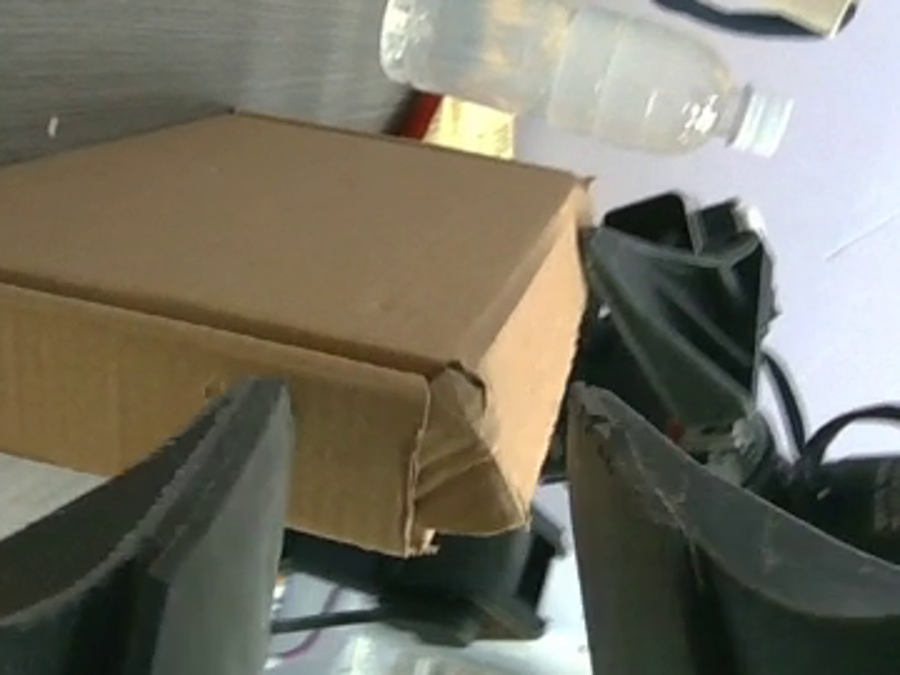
Measured at the fingertips, my distance to the cardboard located at column 48, row 311 is 6.6 centimeters.
